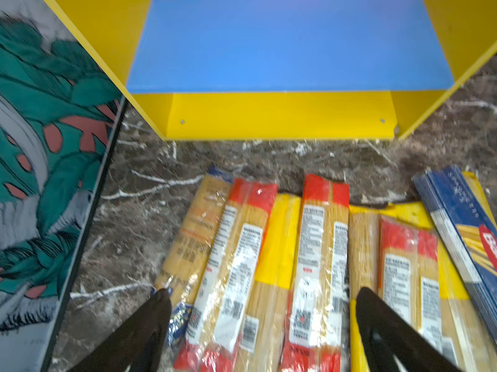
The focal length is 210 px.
finger-to-white label seen at [237, 290] gap: 238 mm
camera-to-Barilla packet seen at [467, 241] distance: 300 mm
the Barilla packet seen at [467, 241] sideways distance from gripper: 296 mm to the right
